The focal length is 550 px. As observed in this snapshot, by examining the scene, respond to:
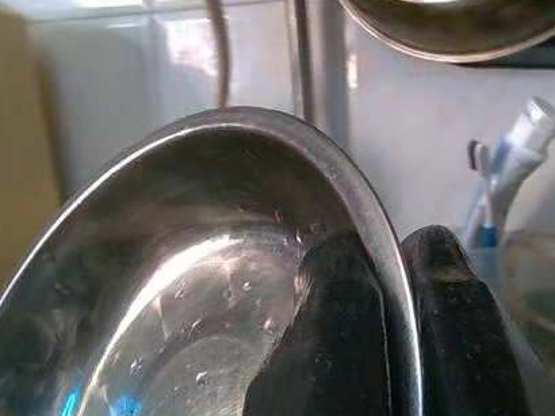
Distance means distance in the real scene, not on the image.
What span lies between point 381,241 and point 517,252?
313 millimetres

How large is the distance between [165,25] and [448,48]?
0.28 meters

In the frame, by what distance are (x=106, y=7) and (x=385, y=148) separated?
1.016 feet

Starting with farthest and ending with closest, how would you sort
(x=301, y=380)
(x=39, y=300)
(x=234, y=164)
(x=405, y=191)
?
(x=405, y=191)
(x=39, y=300)
(x=234, y=164)
(x=301, y=380)

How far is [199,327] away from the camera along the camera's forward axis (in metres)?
0.17

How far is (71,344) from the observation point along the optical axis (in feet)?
0.60

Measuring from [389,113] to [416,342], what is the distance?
0.41 metres

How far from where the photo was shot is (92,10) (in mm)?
565

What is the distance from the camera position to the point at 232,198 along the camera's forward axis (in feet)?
0.53

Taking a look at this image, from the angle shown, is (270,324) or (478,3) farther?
(478,3)

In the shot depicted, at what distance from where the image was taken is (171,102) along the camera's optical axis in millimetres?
548

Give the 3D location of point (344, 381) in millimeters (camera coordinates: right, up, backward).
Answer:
(7, -19, -59)

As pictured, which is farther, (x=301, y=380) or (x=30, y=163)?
(x=30, y=163)

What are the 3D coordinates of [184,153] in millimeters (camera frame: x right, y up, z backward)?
(-25, 15, -154)

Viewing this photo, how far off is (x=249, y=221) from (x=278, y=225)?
1.1 cm

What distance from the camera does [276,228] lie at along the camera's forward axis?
15.8cm

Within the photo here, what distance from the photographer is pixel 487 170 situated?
13.94 inches

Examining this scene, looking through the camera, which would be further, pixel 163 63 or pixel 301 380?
pixel 163 63

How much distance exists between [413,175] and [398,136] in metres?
0.04

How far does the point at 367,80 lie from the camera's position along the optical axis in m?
0.46

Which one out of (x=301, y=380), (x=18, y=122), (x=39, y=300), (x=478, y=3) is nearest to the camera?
(x=301, y=380)

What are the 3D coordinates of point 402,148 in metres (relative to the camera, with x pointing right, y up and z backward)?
(0.107, 0.051, -0.460)

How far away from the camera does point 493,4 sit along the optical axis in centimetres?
34.5
